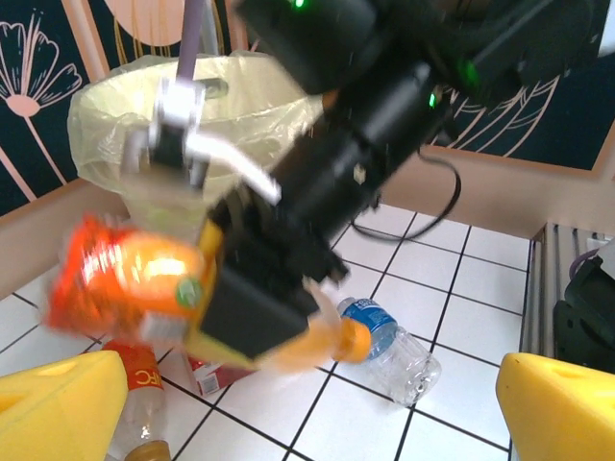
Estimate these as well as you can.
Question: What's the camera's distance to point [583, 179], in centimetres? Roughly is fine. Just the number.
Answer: 63

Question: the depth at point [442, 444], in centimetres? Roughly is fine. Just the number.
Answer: 39

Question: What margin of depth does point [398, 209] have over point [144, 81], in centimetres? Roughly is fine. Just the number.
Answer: 25

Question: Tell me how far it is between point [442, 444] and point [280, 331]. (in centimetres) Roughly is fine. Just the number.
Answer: 30

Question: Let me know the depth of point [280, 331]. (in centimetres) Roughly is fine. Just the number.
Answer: 19

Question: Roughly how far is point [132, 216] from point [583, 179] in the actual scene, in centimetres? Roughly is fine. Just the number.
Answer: 69

